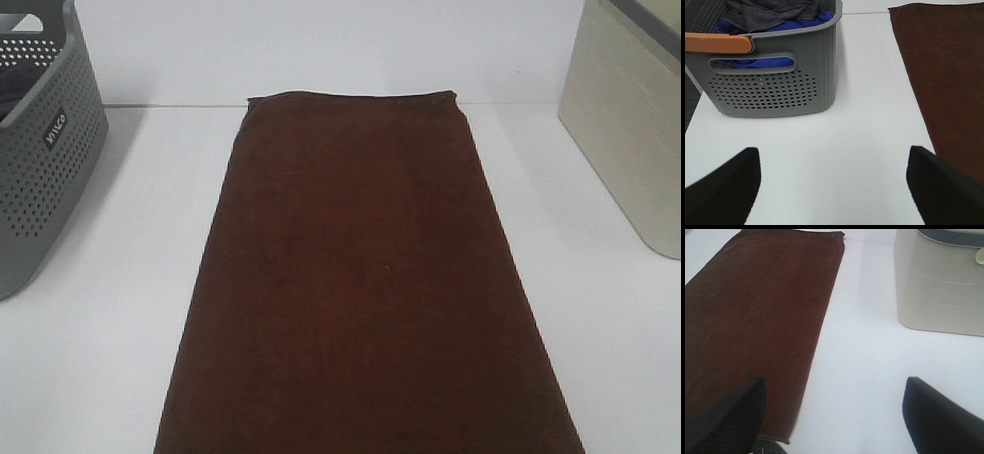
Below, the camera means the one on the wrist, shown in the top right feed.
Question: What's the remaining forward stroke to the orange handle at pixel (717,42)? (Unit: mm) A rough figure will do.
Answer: Approx. 202 millimeters.

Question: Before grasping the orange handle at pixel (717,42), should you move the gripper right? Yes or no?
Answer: No.

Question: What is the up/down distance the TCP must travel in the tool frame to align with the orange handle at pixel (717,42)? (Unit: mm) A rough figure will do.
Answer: Up: 38 millimeters.

